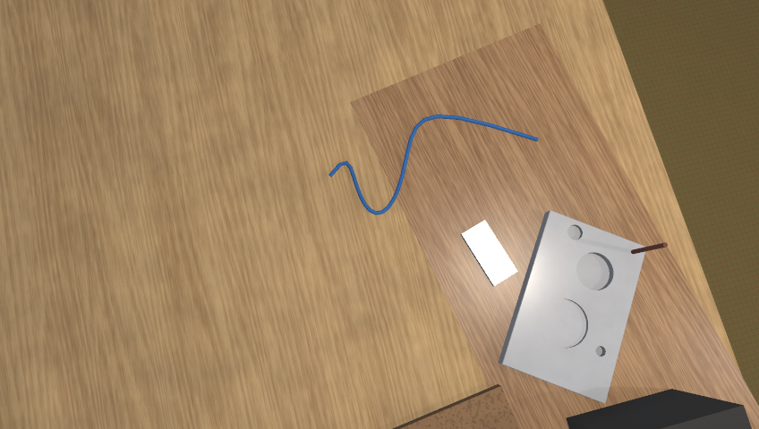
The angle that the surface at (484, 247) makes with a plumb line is 90°.
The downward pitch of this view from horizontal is 78°.
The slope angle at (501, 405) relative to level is 0°.
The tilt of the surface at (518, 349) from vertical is 90°.
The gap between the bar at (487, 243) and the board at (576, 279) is 1.2 cm.
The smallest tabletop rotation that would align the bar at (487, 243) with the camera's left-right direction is 59°.
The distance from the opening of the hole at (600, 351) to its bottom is 0.8 cm.
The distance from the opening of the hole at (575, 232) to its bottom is 0.6 cm.
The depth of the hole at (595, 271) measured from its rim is 0.9 cm.
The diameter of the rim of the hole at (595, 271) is 4.4 cm.
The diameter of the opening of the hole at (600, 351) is 1.2 cm.
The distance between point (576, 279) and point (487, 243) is 11.0 cm.
